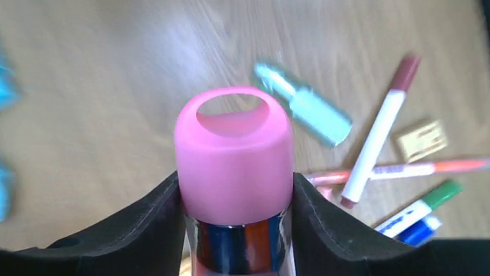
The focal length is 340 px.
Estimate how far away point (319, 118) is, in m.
0.242
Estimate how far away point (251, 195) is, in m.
0.109
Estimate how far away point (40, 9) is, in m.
0.236
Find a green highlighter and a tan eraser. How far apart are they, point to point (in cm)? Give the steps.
Green highlighter: pixel (319, 115), depth ≈ 24.2 cm
Tan eraser: pixel (421, 141), depth ≈ 24.9 cm
Difference in the image plane ≈ 7.9 cm
Depth difference = 24.9 - 24.2 = 0.7 cm
Total distance = sqrt(difference in the image plane^2 + depth difference^2) = sqrt(7.9^2 + 0.7^2) = 7.9 cm
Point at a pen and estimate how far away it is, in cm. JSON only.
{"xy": [352, 191], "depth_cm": 24.2}
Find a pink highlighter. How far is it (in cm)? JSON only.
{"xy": [232, 154], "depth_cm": 10.4}
